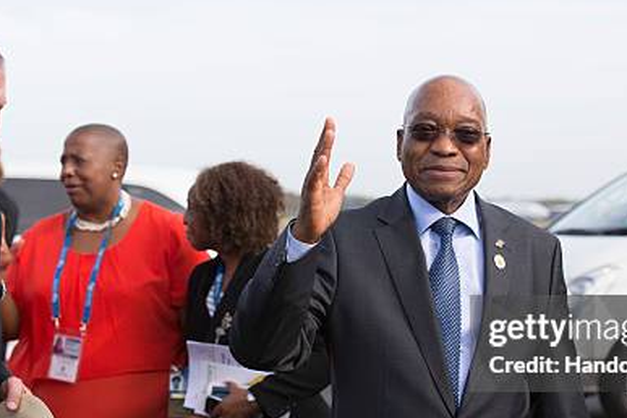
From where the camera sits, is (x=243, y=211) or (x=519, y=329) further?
(x=243, y=211)

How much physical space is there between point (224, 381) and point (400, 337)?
5.83 ft

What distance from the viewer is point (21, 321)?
5489 mm

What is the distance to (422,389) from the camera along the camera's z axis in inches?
138

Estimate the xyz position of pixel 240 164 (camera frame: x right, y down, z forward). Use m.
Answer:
(-0.28, -0.17, 5.54)

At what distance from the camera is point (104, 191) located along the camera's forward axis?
5609 mm

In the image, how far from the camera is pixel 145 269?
543cm

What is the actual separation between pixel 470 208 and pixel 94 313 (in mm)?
1998

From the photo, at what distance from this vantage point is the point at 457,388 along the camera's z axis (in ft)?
11.6

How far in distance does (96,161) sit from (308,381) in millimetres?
1319

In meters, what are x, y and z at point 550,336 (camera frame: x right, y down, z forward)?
(0.60, 0.32, 3.61)

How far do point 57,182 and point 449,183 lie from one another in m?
8.30

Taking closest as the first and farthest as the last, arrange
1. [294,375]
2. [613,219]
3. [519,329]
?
[519,329] < [294,375] < [613,219]

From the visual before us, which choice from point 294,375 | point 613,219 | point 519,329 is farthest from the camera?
point 613,219

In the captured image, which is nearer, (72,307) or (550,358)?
(550,358)

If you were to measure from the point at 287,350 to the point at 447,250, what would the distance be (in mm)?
514

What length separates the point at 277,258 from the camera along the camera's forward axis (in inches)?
135

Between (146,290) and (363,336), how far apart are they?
6.39 ft

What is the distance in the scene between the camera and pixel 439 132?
12.3 ft

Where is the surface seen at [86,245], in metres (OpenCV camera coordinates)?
(-0.86, 0.14, 5.50)

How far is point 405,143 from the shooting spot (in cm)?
381

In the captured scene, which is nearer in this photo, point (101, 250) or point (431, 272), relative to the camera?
point (431, 272)

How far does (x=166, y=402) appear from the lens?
5391 millimetres
